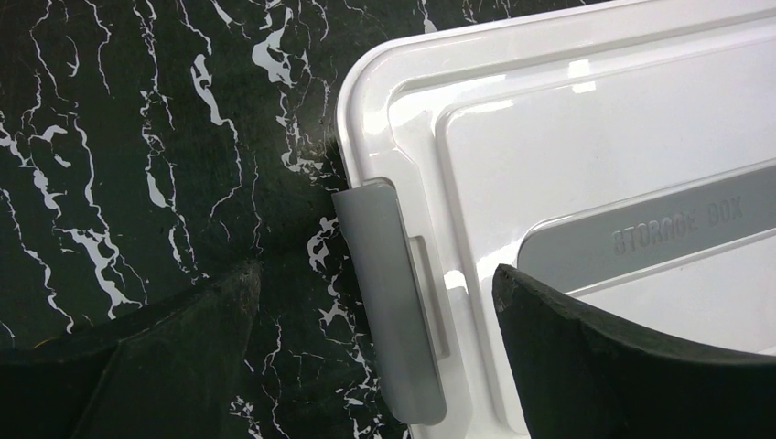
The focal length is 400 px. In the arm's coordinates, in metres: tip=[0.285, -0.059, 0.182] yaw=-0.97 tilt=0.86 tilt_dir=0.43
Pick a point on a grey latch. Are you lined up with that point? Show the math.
Grey latch: at (393, 311)
Spot straight below the gripper: (369, 266)
Gap right in the image ~ 0.010 m
Gap up in the image ~ -0.019 m
Image right, in the arm's axes = (cos(yaw), sin(yaw)) = (cos(-0.97), sin(-0.97)) = (0.565, -0.825)
Image up, in the arm's axes = (-sin(yaw), cos(yaw)) = (0.825, 0.565)
Move = gap right * image right + gap up * image up = 0.010 * (0.565, -0.825) + (-0.019) * (0.825, 0.565) = (-0.010, -0.019) m
Target = tip + move = (0.285, -0.059) + (-0.010, -0.019) = (0.275, -0.078) m
Length of the move = sqrt((-0.010)**2 + (-0.019)**2) = 0.021 m
Lined up (within 0.02 m)? 0.021 >= 0.02, so no
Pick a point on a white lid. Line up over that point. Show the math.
White lid: at (586, 137)
Spot straight below the gripper: (369, 266)
Gap right in the image ~ 0.099 m
Gap up in the image ~ 0.056 m
Image right, in the arm's axes = (cos(yaw), sin(yaw)) = (cos(-0.97), sin(-0.97)) = (0.565, -0.825)
Image up, in the arm's axes = (-sin(yaw), cos(yaw)) = (0.825, 0.565)
Move = gap right * image right + gap up * image up = 0.099 * (0.565, -0.825) + 0.056 * (0.825, 0.565) = (0.102, -0.050) m
Target = tip + move = (0.285, -0.059) + (0.102, -0.050) = (0.387, -0.109) m
Length of the move = sqrt(0.102**2 + (-0.050)**2) = 0.114 m
Lined up before the move (within 0.02 m)? 0.114 >= 0.02, so no
